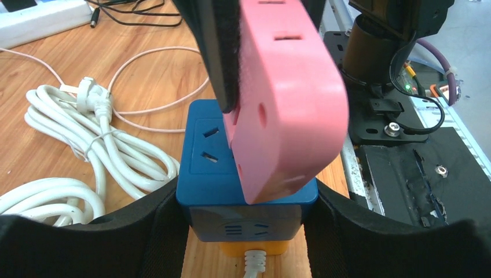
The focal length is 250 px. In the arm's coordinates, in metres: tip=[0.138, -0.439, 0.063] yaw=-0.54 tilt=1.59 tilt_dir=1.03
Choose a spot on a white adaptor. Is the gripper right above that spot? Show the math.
White adaptor: at (28, 24)
Going straight down, the gripper lands at: (250, 212)
Gap right in the picture ≈ -0.297 m
Gap up in the picture ≈ 0.241 m
Picture right, in the arm's axes = (cos(yaw), sin(yaw)) = (cos(-0.54), sin(-0.54)) = (0.858, -0.514)
Picture up, in the arm's axes = (-sin(yaw), cos(yaw)) = (0.514, 0.858)
Move = gap right × picture right + gap up × picture up = -0.297 × (0.858, -0.514) + 0.241 × (0.514, 0.858) = (-0.131, 0.359) m
New position = tip + move = (0.138, -0.439) + (-0.131, 0.359) = (0.007, -0.080) m
Distance to move = √((-0.131)² + 0.359²) = 0.382 m
Lined up (within 0.02 m)? 0.382 ≥ 0.02, so no
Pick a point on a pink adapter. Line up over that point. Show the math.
Pink adapter: at (287, 121)
Going straight down, the gripper lands at: (250, 212)
Gap right in the picture ≈ 0.010 m
Gap up in the picture ≈ -0.052 m (measured parallel to the ground, though from here the point appears above the landing spot)
Picture right, in the arm's axes = (cos(yaw), sin(yaw)) = (cos(-0.54), sin(-0.54)) = (0.858, -0.514)
Picture up, in the arm's axes = (-sin(yaw), cos(yaw)) = (0.514, 0.858)
Move = gap right × picture right + gap up × picture up = 0.010 × (0.858, -0.514) + (-0.052) × (0.514, 0.858) = (-0.018, -0.050) m
New position = tip + move = (0.138, -0.439) + (-0.018, -0.050) = (0.120, -0.489) m
Distance to move = √((-0.018)² + (-0.050)²) = 0.053 m
Lined up already (within 0.02 m)? 0.053 ≥ 0.02, so no
